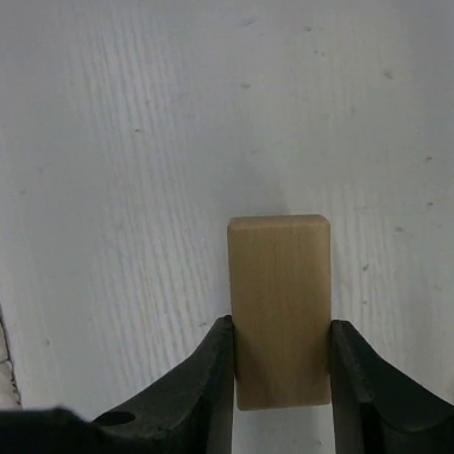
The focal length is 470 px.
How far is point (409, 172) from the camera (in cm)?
18.7
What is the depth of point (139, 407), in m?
0.079
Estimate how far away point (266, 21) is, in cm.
17.7
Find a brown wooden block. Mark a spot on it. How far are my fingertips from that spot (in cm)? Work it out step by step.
Where the fingertips would meet: at (287, 318), depth: about 14.9 cm
Brown wooden block: at (278, 254), depth: about 14.0 cm
Ahead = object depth - fingertip depth = 14.0 - 14.9 = -0.9 cm
Right of the fingertips: about -0.3 cm
Down from the fingertips: about -2.0 cm
Distance = sqrt(ahead^2 + right^2 + down^2) = sqrt((-0.9)^2 + (-0.3)^2 + (-2.0)^2) = 2.2 cm
